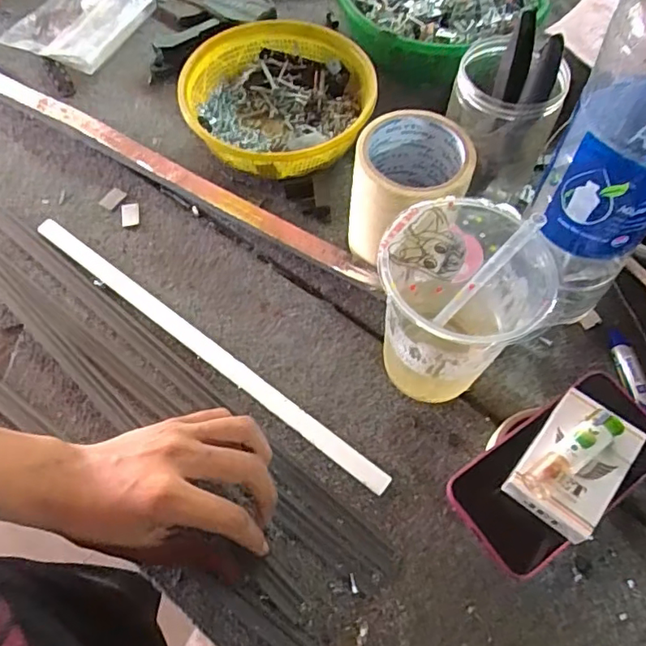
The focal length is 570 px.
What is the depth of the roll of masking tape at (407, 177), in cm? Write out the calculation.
Edge pixels: (374, 118), (374, 265)
Real span ≈ 12.6 cm
Span in pixels = 265 − 118 = 147 px
Distance from the camera = focal length × real span / span in pixels = 570 × 12.6 / 147 = 48.9 cm
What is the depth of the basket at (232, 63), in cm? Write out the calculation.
Edge pixels: (176, 99), (377, 99)
Real span ≈ 20.4 cm
Span in pixels = 377 − 176 = 201 px
Distance from the camera = focal length × real span / span in pixels = 570 × 20.4 / 201 = 57.9 cm
